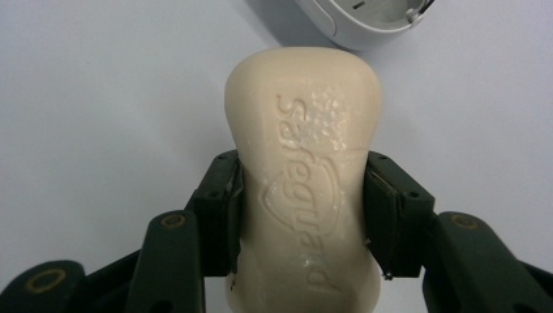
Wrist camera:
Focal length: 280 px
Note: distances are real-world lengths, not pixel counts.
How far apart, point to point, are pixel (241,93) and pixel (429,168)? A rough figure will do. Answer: From pixel (241,93) to pixel (429,168) it is 178 millimetres.
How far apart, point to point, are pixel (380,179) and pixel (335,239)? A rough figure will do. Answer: From pixel (380,179) to pixel (335,239) it is 22 millimetres.
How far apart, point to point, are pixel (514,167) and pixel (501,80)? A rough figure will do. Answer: From pixel (514,167) to pixel (501,80) it is 70 millimetres.
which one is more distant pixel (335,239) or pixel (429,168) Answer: Comparing pixel (429,168) and pixel (335,239), the more distant object is pixel (429,168).
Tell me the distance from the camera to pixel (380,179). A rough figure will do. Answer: As far as I can tell, pixel (380,179) is 82 millimetres from the camera.
